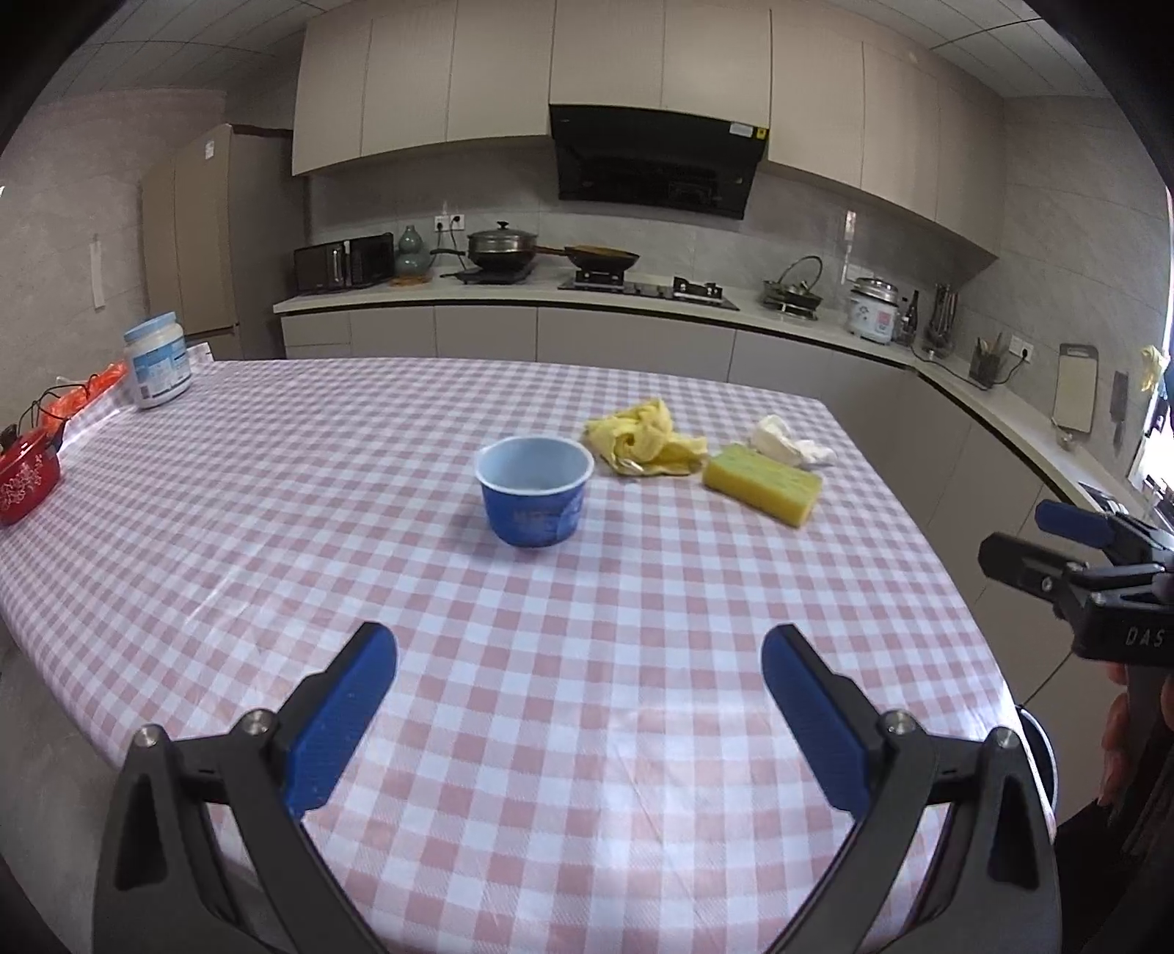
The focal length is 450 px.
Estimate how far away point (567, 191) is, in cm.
169.8
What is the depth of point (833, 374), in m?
1.568
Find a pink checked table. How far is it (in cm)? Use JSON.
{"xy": [367, 588], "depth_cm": 28.1}
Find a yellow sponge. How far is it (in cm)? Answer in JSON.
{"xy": [761, 485], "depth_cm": 37.1}
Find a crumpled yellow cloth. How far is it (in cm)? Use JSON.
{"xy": [643, 439], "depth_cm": 39.3}
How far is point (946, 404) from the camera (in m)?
1.245
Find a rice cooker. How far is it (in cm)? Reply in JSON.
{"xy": [874, 318], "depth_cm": 146.2}
